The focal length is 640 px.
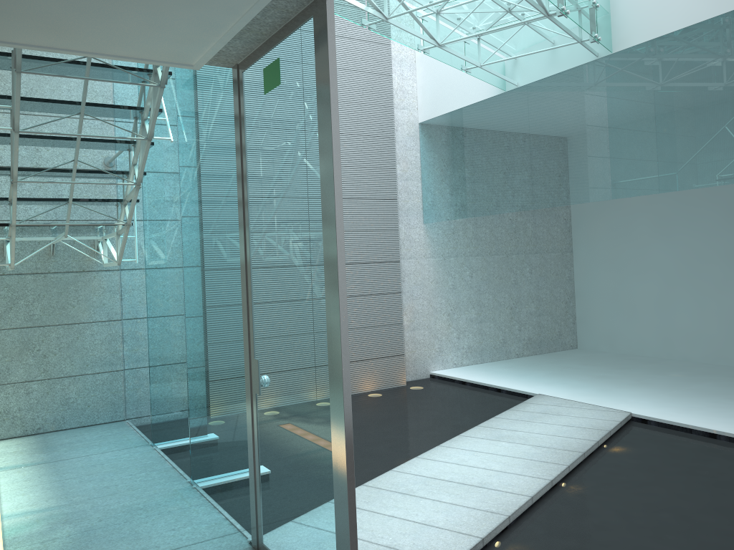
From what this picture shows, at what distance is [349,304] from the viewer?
6.03 meters

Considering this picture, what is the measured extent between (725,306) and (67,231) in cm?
598

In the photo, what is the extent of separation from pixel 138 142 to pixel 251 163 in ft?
4.43

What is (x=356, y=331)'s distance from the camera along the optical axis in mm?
6055

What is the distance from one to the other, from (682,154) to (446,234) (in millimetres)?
2964

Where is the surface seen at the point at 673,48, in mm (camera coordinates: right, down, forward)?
(2068, -1383, 4288)

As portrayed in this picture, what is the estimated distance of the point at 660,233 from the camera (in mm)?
6912

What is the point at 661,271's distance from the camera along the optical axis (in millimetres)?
6910

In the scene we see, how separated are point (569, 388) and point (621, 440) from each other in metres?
1.42

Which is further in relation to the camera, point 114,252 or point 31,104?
point 114,252

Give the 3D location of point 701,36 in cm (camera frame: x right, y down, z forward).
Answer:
(217, -140, 412)

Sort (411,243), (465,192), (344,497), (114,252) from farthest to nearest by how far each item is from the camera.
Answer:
(411,243), (465,192), (114,252), (344,497)

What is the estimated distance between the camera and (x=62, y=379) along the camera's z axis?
4884 mm

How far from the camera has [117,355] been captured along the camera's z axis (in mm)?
5099

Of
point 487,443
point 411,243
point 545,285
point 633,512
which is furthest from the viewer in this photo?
point 545,285

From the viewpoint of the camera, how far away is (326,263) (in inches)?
80.7

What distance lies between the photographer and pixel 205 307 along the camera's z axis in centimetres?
319

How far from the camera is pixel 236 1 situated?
1.96m

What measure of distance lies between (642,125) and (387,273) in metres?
2.73

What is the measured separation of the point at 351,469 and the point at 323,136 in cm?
105

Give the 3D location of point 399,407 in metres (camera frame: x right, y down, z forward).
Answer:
(0.28, 1.31, 5.39)

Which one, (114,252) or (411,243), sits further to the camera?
(411,243)

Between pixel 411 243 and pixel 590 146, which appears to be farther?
pixel 411 243
